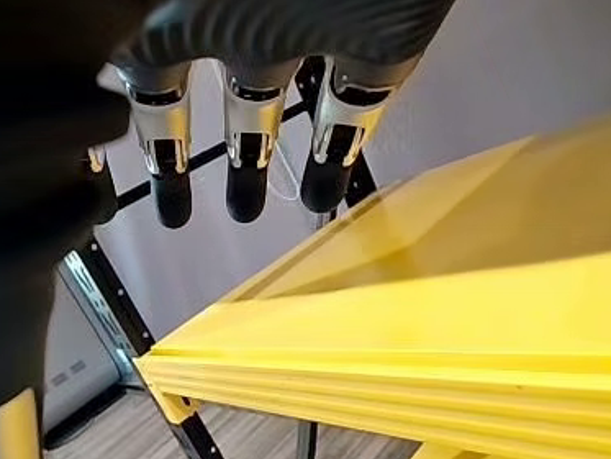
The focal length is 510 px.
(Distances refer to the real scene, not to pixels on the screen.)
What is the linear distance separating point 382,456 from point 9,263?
3.746 ft

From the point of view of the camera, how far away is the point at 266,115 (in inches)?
6.51

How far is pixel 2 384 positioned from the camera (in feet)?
0.189

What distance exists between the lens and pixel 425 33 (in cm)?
10.0

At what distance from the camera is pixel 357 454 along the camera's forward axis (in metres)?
1.095

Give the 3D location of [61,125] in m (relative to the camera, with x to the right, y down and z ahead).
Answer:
(-0.026, -0.011, 0.054)

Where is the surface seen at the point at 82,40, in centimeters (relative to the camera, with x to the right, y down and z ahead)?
(-2.3, -2.0, 5.5)

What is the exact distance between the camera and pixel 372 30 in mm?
92

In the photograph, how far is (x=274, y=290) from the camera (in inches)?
20.71

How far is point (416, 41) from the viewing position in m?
0.101

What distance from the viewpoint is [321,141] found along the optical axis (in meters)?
0.171

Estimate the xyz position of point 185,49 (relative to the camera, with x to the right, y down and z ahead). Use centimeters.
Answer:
(-2.1, -3.1, 9.5)

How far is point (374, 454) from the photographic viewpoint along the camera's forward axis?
1080 millimetres
